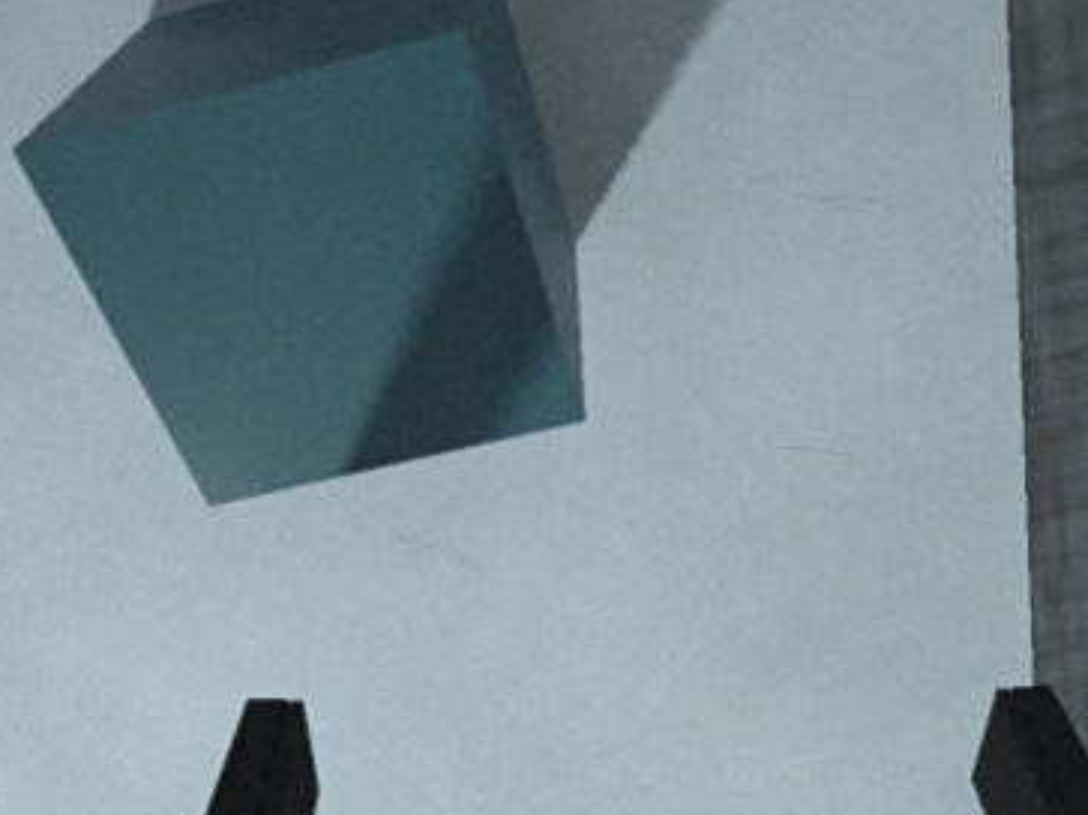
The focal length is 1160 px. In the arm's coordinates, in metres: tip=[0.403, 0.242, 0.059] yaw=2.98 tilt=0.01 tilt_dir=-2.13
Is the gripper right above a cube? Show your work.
Cube: pixel (325, 223)
Spot straight below the gripper: (621, 448)
Offset right in the picture ≈ -0.030 m
Offset up in the picture ≈ 0.054 m
Picture right, in the arm's axes = (cos(yaw), sin(yaw)) = (cos(2.98), sin(2.98)) = (-0.987, 0.161)
Picture up, in the arm's axes = (-sin(yaw), cos(yaw)) = (-0.161, -0.987)
Move = offset right · picture right + offset up · picture up = -0.030 · (-0.987, 0.161) + 0.054 · (-0.161, -0.987) = (0.021, -0.058) m
Target = tip + move = (0.403, 0.242) + (0.021, -0.058) = (0.424, 0.184) m
Length of the move = √(0.021² + (-0.058)²) = 0.062 m
Lined up (within 0.02 m)? 0.062 ≥ 0.02, so no
